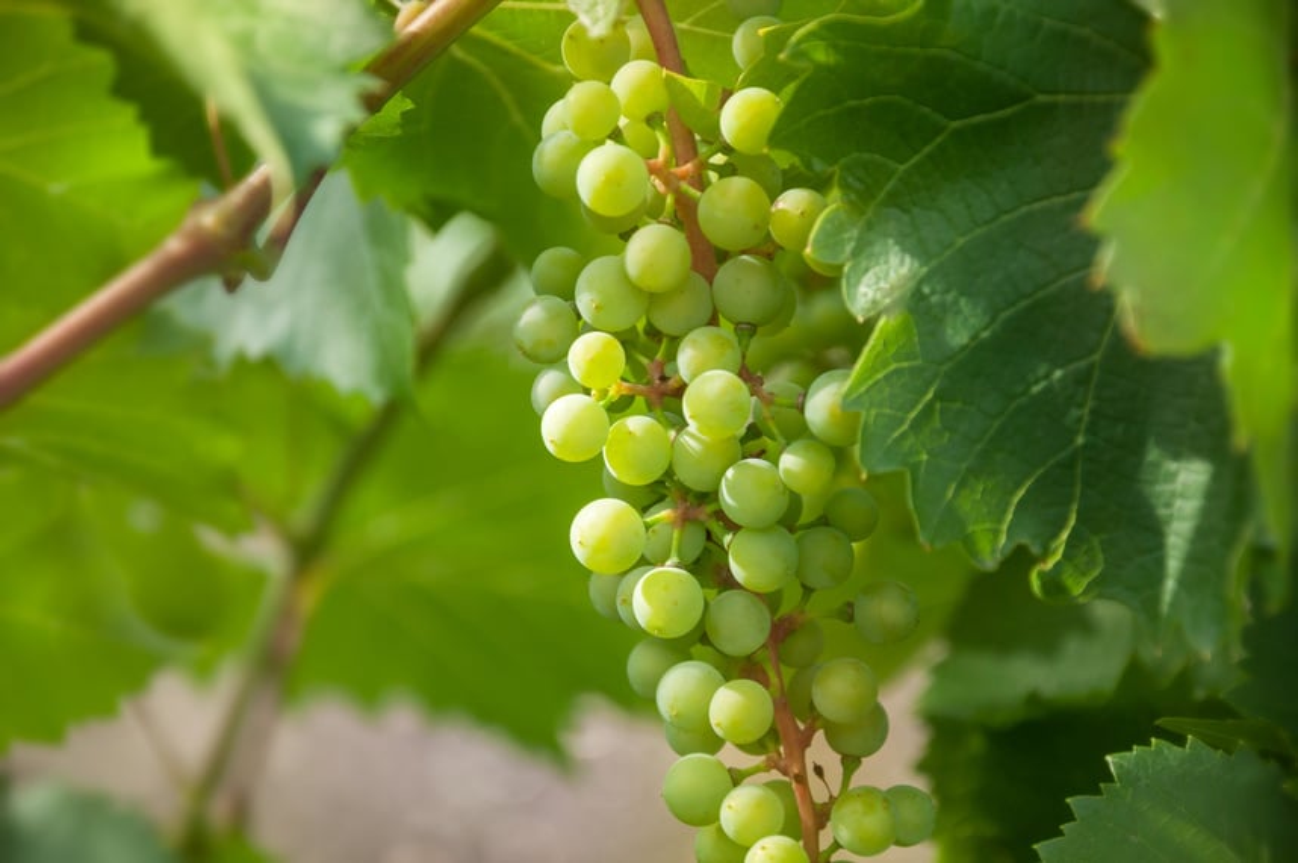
how wide the green grape seen at (749, 289) is?
=> ~0.012 m
Please report the distance between the lens and the green grape seen at (749, 289).
=> ~0.350 m
Give me the depth of the grape stem seen at (794, 757).
=> ~0.351 m
